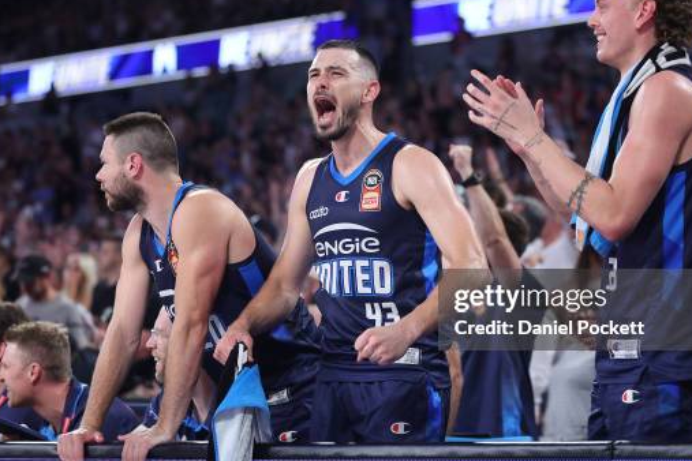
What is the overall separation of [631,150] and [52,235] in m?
19.8

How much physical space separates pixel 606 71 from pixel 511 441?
18885mm

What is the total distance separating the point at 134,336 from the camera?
848 centimetres

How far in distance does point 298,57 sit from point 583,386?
20657 mm

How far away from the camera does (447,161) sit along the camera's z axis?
23365 millimetres

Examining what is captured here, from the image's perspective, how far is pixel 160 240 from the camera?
8505 mm

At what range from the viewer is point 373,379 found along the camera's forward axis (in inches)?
304

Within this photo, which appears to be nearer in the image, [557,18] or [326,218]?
[326,218]

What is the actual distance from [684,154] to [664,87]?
0.19 metres

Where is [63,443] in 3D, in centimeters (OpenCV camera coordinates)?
(-84, 64, 703)

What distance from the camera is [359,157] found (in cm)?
809

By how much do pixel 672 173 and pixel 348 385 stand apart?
190cm

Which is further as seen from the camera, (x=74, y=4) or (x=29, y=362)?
(x=74, y=4)

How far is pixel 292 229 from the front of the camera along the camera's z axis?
8.35m

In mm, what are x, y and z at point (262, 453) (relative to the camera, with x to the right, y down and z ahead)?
(-237, 635, 6717)

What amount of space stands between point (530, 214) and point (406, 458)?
842 cm

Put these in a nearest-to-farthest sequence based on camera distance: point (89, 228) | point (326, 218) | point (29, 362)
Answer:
point (326, 218) → point (29, 362) → point (89, 228)

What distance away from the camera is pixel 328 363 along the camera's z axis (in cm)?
797

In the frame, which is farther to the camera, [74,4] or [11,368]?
[74,4]

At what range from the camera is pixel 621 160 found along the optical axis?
612 centimetres

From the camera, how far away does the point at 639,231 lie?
6354 mm

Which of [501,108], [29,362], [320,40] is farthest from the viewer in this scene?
[320,40]

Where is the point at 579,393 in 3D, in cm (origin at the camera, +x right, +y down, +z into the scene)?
(125, 87, 1261)
